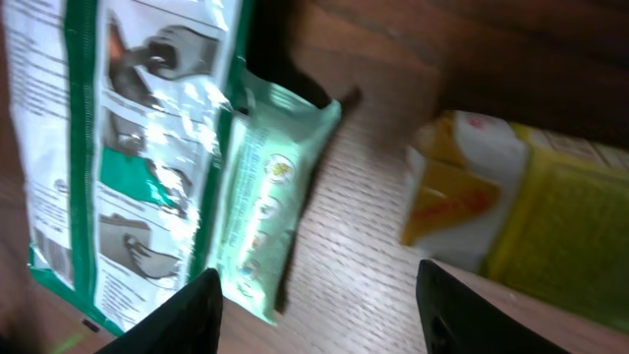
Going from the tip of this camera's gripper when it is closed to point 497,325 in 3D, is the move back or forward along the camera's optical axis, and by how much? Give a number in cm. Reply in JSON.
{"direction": "back", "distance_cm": 3.4}

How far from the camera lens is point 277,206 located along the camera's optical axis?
0.14 m

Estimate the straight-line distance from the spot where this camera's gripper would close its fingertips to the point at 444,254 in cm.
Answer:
4.0

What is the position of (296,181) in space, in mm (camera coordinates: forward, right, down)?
(139, -7, 3)

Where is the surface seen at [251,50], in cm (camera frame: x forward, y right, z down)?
(15.9, -3.0, -6.2)

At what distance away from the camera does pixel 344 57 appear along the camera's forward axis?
141 millimetres

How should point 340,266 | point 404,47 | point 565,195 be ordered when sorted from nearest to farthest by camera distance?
point 565,195, point 404,47, point 340,266

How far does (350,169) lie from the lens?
150mm

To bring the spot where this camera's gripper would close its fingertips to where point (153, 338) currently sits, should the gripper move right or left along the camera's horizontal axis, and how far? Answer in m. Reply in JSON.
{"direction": "left", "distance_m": 0.027}

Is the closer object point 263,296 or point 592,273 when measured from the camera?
point 592,273

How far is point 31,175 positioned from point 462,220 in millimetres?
225

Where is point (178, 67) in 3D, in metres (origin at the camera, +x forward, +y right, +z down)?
(0.126, -0.053, -0.043)

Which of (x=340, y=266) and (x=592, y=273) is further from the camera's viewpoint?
(x=340, y=266)

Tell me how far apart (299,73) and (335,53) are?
0.064 feet

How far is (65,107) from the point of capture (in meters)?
0.15

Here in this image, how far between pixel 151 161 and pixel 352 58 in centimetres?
10.1

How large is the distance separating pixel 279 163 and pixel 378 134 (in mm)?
46

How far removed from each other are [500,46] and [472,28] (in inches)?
0.49

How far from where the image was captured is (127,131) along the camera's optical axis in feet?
0.47

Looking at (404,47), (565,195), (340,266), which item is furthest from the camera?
(340,266)

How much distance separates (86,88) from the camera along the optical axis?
0.14 metres

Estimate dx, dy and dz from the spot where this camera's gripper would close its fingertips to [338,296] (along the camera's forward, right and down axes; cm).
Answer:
(7.3, 1.4, 2.9)

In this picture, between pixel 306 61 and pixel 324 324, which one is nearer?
pixel 306 61

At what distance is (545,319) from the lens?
5.09 inches

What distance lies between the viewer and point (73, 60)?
14.2 centimetres

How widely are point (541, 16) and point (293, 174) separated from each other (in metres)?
0.11

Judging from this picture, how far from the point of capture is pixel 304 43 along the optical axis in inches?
5.78
